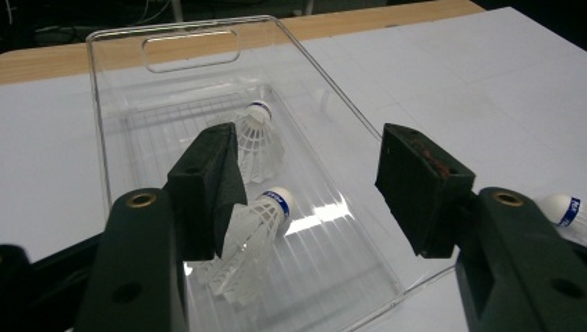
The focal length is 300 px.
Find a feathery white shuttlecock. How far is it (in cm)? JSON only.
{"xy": [233, 273], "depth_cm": 18.8}
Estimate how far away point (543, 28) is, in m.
0.521
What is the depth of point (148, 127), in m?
0.275
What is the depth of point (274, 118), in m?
0.302
